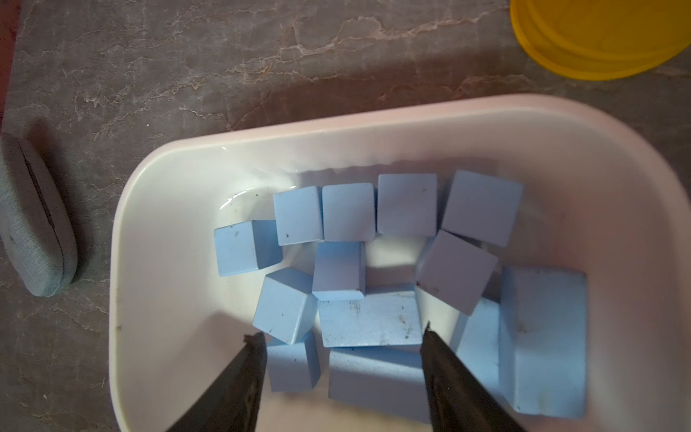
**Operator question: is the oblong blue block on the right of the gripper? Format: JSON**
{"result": true}

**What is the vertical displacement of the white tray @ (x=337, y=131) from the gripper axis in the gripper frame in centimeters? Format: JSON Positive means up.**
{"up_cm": 7.0}

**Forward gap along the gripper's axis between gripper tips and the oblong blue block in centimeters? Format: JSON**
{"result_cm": 4.0}

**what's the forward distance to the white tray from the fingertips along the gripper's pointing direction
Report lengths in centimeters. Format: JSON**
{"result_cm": 4.4}

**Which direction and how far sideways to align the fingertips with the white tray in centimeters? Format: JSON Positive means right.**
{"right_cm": -0.3}

